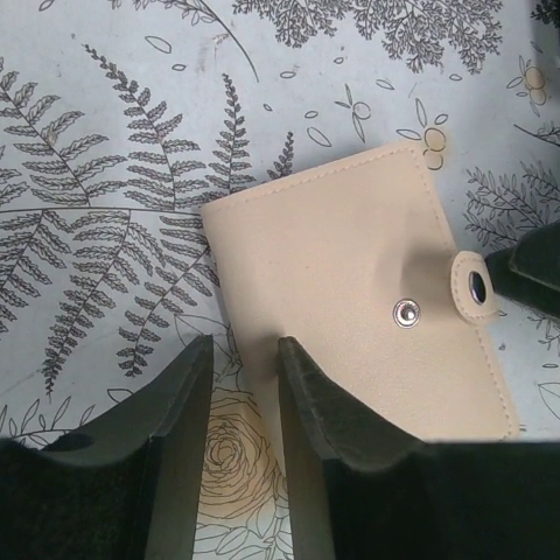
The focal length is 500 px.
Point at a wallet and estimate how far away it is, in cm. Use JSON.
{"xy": [348, 277], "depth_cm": 15.3}
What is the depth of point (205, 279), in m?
0.155
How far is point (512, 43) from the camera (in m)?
0.204
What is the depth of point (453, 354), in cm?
15.9
